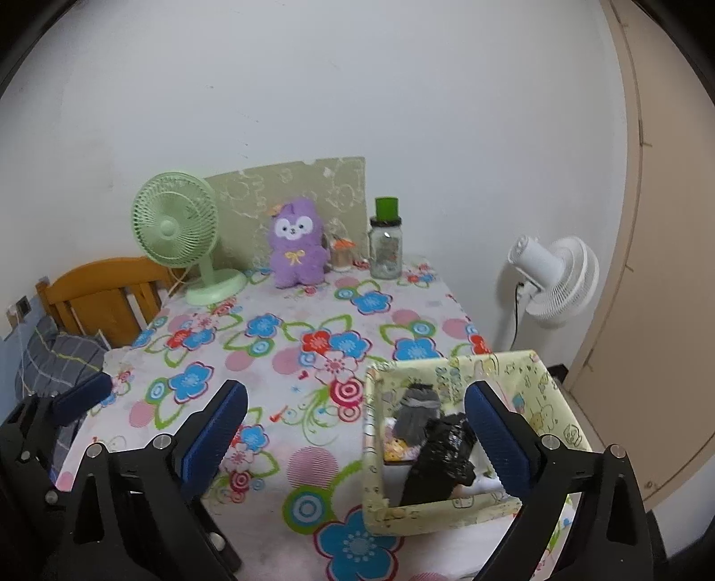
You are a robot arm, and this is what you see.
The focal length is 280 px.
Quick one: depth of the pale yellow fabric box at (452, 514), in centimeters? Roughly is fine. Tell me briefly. 14 cm or so.
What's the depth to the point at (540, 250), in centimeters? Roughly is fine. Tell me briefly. Depth: 61 cm.
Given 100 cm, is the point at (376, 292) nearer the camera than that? Yes
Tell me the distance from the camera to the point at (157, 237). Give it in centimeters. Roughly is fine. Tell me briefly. Estimated at 45 cm.
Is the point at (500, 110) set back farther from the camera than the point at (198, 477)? Yes
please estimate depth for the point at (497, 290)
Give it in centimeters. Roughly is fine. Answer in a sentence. It's 85 cm away.
